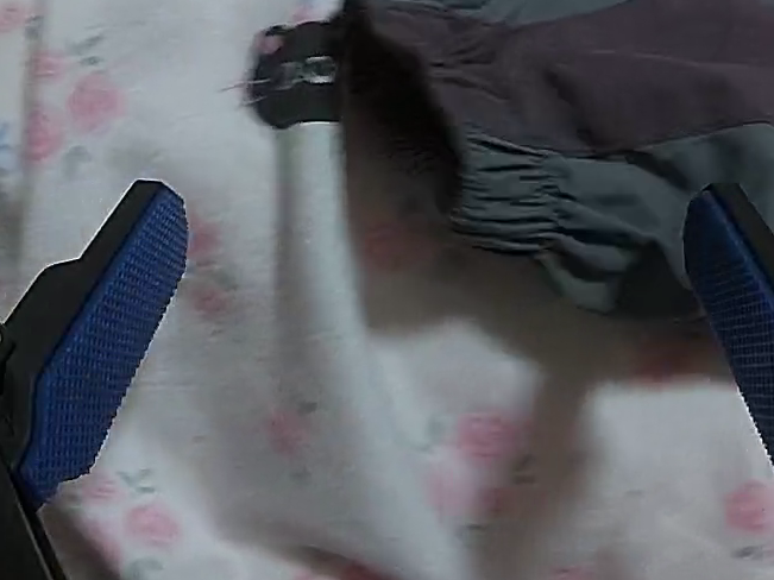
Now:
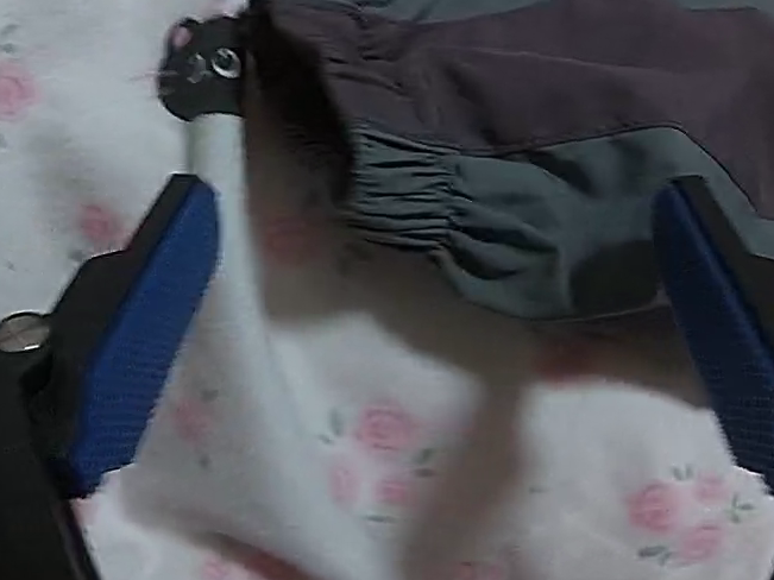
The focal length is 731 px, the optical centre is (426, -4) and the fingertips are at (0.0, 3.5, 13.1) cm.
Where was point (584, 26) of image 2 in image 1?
[667, 24]
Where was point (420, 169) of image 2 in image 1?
[526, 172]
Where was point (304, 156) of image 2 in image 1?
[403, 162]
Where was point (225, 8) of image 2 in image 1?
[314, 14]
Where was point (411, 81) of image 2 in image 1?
[509, 83]
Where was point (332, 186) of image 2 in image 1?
[437, 191]
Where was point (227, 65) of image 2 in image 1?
[321, 72]
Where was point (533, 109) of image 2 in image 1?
[631, 108]
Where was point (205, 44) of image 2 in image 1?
[295, 51]
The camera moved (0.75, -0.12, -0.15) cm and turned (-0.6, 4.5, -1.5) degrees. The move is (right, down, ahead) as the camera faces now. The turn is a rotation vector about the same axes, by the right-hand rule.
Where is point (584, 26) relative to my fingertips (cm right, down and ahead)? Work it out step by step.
In image 1: (667, 24)
Lens distortion: too large to triangulate
Estimated depth ≈ 18.3 cm
Right of the camera = (x − centre x) × depth / focal length = (584 − 426) × 18.3 / 731 = 4.0 cm
Down from the camera = (y − centre y) × depth / focal length = (26 − (-4)) × 18.3 / 731 = 0.8 cm
From the fingertips = (right, down, depth) − fingertips = (4.0, 0.8, 18.3) − (0.0, 3.5, 13.1) = (4.0, -2.7, 5.2) cm
Between the fingers? no
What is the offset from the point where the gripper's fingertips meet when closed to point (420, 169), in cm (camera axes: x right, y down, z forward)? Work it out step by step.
In image 1: (526, 172)
Lens distortion: too large to triangulate
Estimated depth ≈ 12.5 cm
Right of the camera = (x − centre x) × depth / focal length = (420 − 426) × 12.5 / 731 = -0.1 cm
Down from the camera = (y − centre y) × depth / focal length = (169 − (-4)) × 12.5 / 731 = 3.0 cm
From the fingertips = (right, down, depth) − fingertips = (-0.1, 3.0, 12.5) − (0.0, 3.5, 13.1) = (-0.1, -0.5, -0.6) cm
Between the fingers? yes
